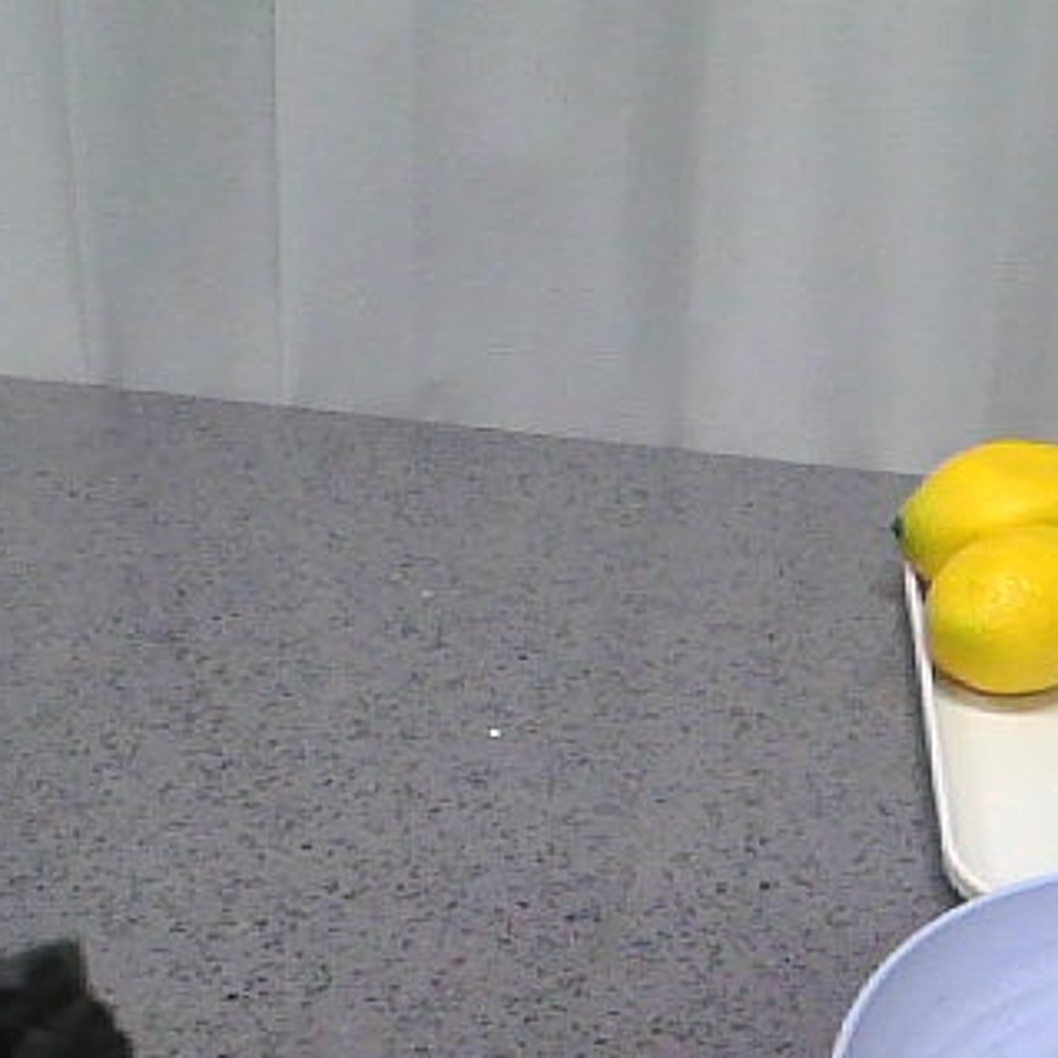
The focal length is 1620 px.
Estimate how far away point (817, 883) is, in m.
0.46
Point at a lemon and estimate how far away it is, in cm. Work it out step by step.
Pixel: (1019, 611)
Edge pixels: (1023, 529), (1023, 691)
Size in the image = 691 − 529 = 162 px
True size ≈ 5.7 cm
Depth = focal length × true size / size in the image = 1620 × 5.7 / 162 = 57.0 cm
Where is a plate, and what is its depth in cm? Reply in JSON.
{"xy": [953, 1056], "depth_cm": 38.4}
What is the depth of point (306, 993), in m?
0.40
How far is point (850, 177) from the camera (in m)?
0.70
